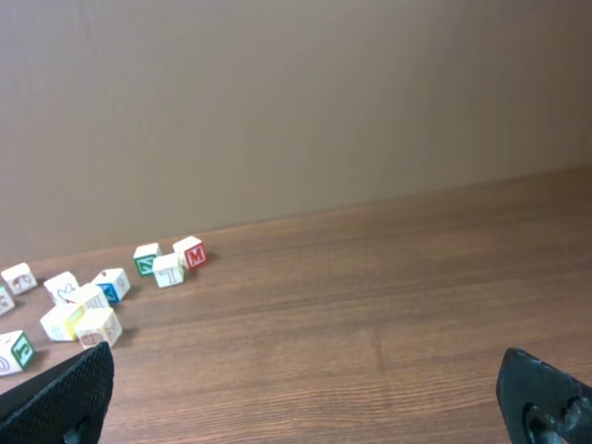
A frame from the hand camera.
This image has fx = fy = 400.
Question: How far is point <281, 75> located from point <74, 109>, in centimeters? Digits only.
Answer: 29.4

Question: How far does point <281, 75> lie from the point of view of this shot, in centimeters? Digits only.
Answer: 55.2

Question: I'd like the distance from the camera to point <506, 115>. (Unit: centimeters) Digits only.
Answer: 58.5

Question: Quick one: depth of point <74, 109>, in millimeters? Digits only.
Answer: 563

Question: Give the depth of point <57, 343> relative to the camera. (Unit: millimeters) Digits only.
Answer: 441

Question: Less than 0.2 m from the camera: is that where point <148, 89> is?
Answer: No

